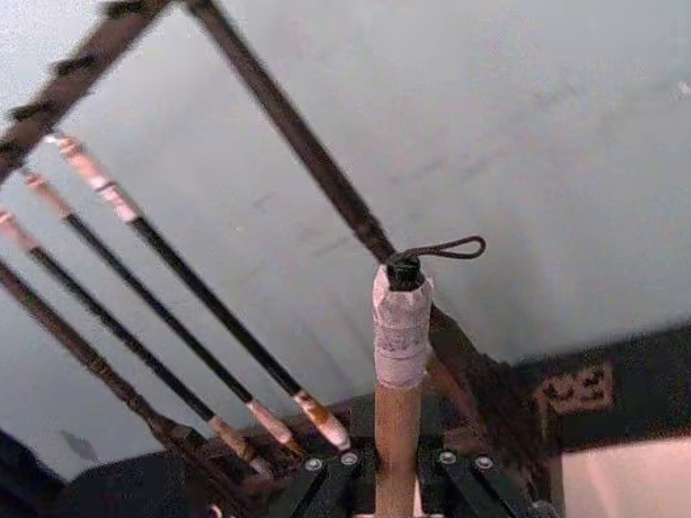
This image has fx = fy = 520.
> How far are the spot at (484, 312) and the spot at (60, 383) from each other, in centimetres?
Estimated: 58.8 centimetres.
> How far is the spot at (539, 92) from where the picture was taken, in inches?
It's 11.3 inches away.
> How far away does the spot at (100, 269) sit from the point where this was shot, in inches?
The spot at (100, 269) sits about 20.6 inches away.
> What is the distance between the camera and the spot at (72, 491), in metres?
That's 0.816 metres.
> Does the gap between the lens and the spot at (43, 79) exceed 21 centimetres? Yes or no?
Yes.
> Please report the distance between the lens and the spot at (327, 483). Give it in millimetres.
Roughly 138 millimetres.
